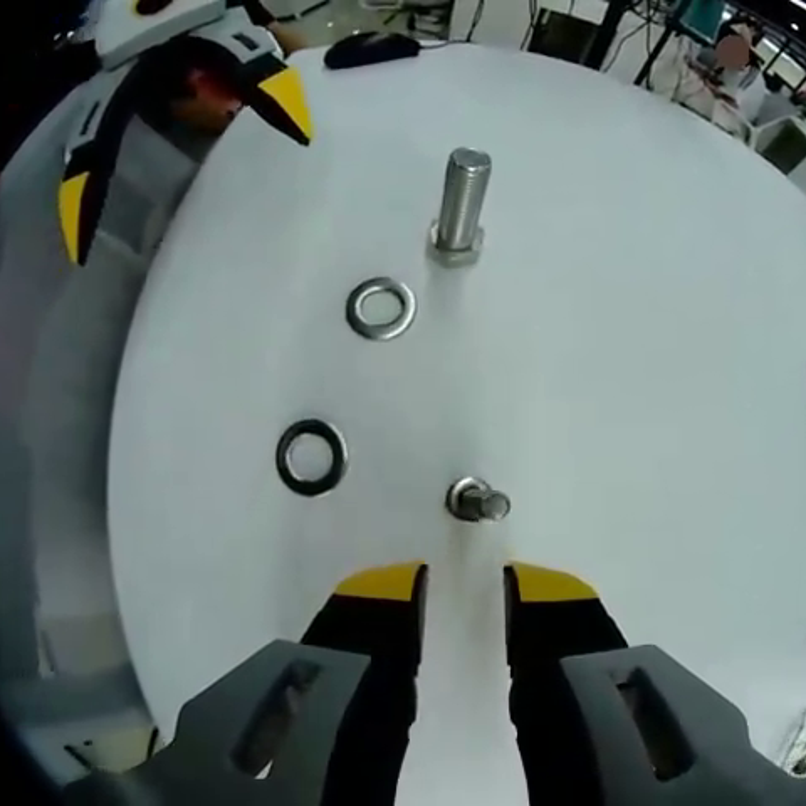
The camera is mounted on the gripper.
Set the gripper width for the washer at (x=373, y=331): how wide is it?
approximately 35 mm
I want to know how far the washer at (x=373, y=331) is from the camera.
approximately 169 mm
